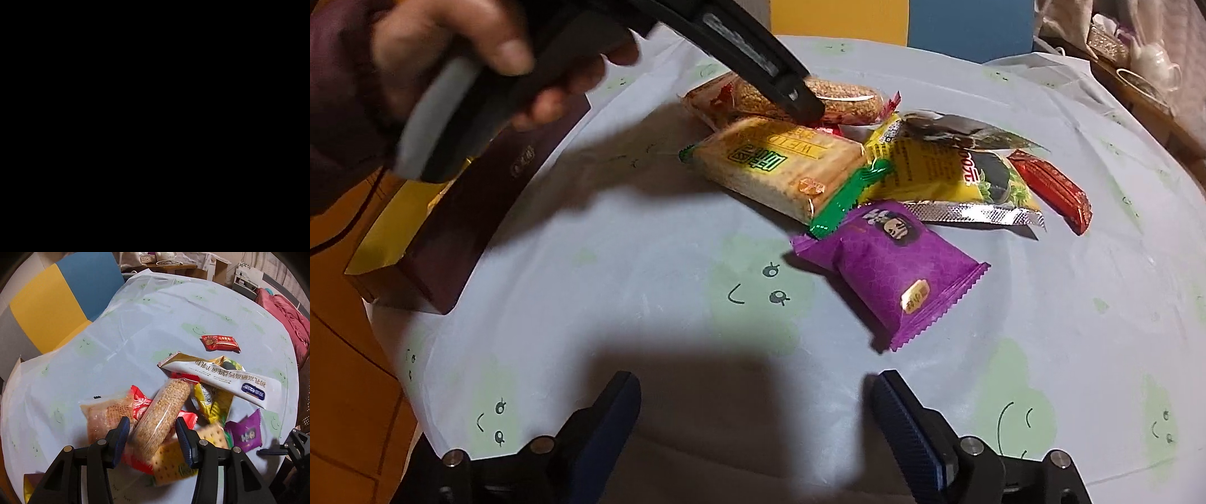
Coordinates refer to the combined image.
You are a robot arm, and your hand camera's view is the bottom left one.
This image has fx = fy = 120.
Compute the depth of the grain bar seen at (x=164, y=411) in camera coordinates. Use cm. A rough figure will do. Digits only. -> 11
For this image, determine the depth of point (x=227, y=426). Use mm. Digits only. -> 119
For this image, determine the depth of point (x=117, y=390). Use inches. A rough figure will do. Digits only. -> 7
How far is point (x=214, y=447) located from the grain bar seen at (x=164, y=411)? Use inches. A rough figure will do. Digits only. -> 2
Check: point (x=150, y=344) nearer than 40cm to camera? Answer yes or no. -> yes
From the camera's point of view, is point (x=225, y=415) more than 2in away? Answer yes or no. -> yes
